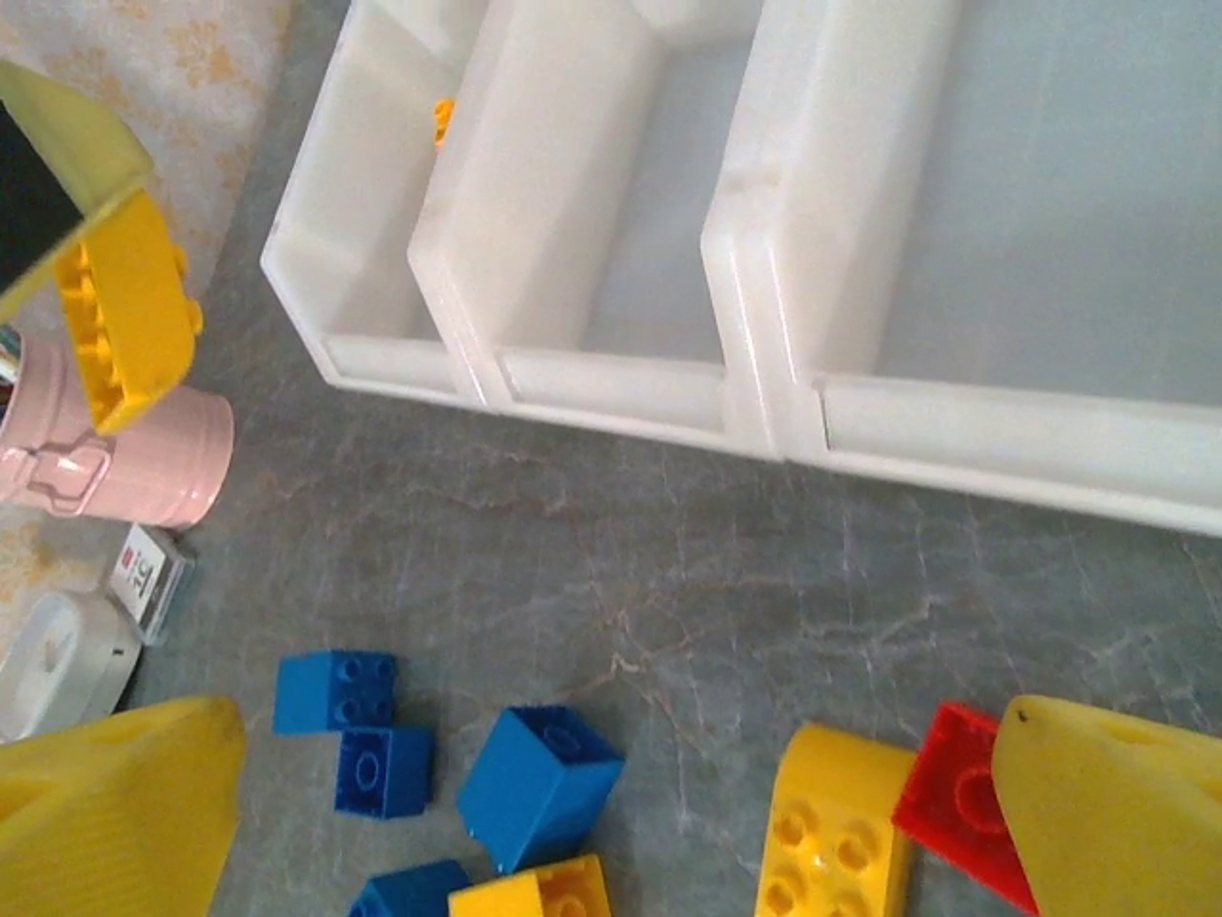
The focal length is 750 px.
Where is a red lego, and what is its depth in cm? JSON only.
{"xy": [948, 810], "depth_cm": 17.0}
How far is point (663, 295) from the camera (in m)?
0.284
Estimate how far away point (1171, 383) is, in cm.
18.1
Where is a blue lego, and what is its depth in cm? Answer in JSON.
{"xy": [545, 772], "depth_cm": 22.5}
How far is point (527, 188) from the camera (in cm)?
26.8
